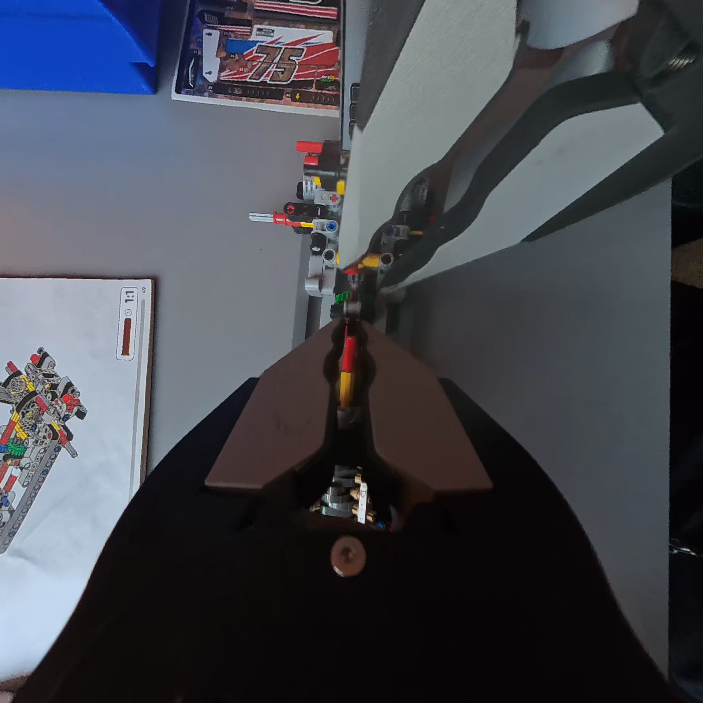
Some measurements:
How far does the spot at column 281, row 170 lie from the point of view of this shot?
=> 19.5 cm.
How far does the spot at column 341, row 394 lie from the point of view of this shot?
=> 14.9 cm.
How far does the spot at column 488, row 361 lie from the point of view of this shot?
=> 18.5 cm.
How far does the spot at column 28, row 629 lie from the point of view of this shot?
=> 17.9 cm.
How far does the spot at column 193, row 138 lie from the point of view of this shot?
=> 19.8 cm.
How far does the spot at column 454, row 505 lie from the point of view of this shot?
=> 6.2 cm.
